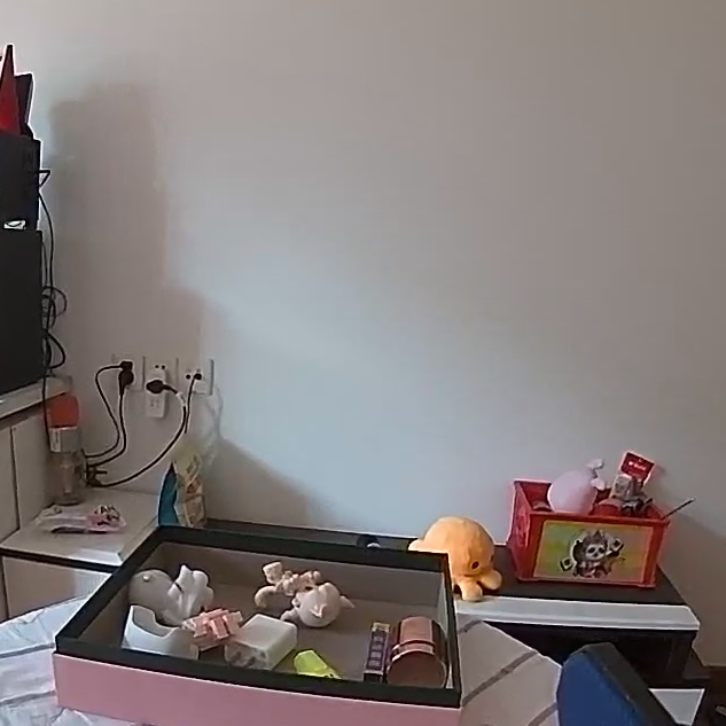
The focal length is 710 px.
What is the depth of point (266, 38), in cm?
148.3
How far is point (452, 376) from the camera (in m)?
1.582
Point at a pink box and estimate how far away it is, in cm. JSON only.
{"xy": [357, 717], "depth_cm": 43.7}
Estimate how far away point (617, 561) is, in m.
1.386
